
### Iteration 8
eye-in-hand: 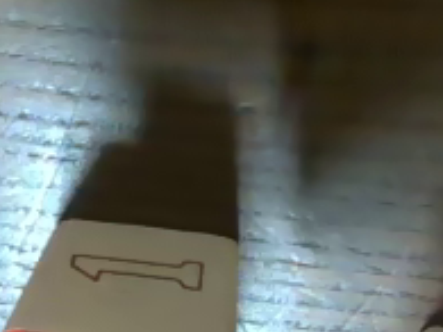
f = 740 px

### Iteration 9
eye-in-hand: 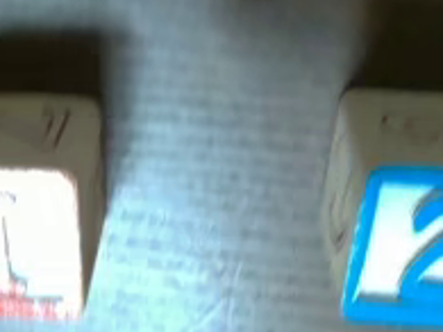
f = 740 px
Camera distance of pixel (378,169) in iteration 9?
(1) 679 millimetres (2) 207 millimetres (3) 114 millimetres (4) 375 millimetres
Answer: (3)
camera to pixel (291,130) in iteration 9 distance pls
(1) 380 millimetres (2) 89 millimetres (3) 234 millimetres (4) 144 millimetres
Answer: (4)
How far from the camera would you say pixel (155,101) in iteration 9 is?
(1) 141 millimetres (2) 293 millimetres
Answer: (1)
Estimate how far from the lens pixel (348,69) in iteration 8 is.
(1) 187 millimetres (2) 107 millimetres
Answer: (2)
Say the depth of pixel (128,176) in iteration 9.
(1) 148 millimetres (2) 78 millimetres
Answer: (1)
